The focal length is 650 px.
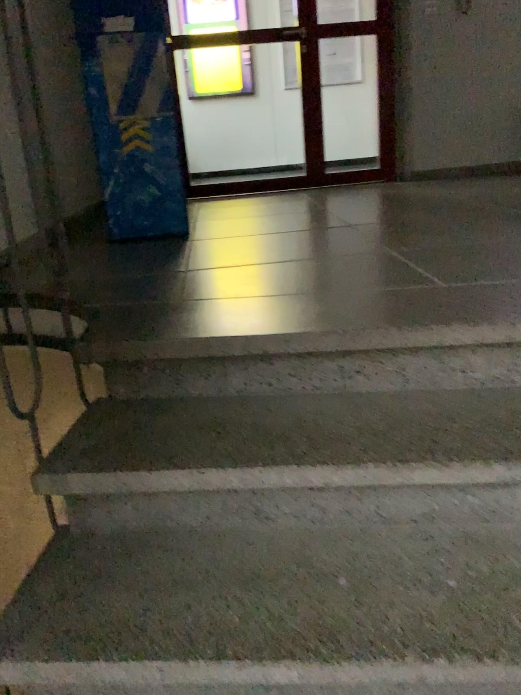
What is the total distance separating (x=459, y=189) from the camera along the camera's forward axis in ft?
12.3

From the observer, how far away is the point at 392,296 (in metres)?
1.68

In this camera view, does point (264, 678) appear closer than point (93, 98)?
Yes

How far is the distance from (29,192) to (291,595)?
1.10 m

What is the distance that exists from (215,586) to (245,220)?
2460 mm

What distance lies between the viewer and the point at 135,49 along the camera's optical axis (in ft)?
8.97

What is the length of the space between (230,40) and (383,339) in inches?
148

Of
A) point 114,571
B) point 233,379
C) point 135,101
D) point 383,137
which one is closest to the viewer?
point 114,571

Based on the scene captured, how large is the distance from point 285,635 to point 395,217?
7.58ft

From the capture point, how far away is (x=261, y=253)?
2.42 metres

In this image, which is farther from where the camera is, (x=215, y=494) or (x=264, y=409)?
(x=264, y=409)

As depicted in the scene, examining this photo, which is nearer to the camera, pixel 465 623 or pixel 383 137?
pixel 465 623

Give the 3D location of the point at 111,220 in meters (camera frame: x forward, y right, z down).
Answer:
(2.91, -0.66, -0.57)

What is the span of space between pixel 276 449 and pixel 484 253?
1.17 m

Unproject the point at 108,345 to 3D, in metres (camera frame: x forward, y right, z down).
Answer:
(1.56, -0.36, 0.00)

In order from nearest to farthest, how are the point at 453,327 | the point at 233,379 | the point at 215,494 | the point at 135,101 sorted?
the point at 215,494
the point at 453,327
the point at 233,379
the point at 135,101

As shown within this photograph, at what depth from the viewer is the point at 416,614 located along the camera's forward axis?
1.06 m

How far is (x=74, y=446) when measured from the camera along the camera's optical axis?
139 centimetres

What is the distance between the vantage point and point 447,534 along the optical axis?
4.06 feet

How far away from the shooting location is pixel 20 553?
1.30 meters

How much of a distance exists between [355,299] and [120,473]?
2.49 ft

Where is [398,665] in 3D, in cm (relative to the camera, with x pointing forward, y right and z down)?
(99, 21, 49)

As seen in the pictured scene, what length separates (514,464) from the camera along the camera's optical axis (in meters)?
1.20
